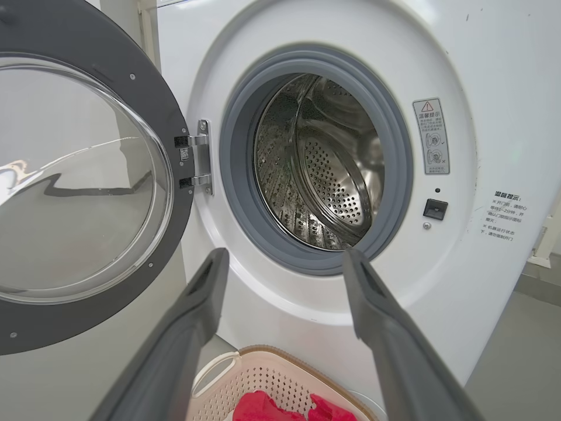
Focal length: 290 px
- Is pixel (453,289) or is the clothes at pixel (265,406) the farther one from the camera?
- The clothes at pixel (265,406)
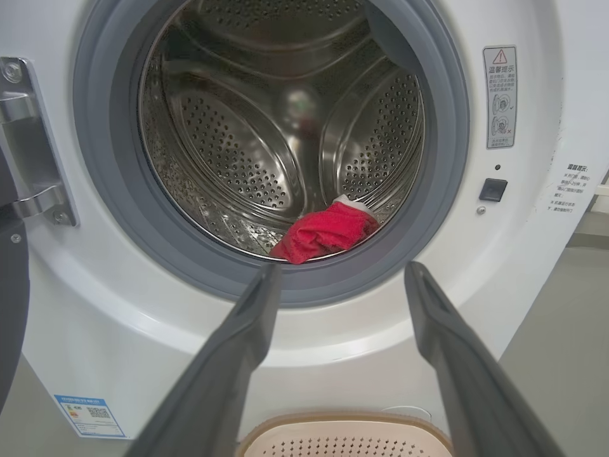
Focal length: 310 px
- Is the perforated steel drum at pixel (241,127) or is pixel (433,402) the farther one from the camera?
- The perforated steel drum at pixel (241,127)
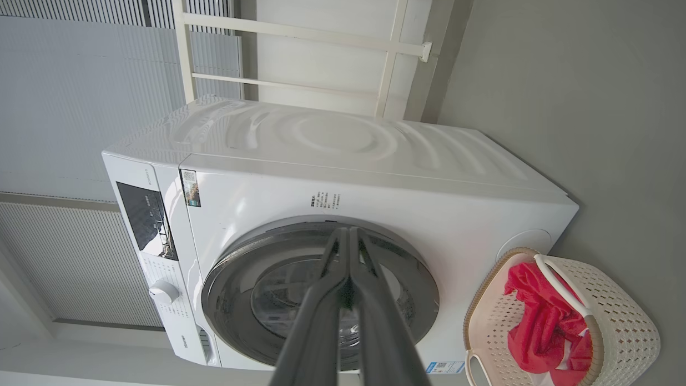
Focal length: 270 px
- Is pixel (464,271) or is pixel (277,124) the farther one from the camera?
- Pixel (277,124)
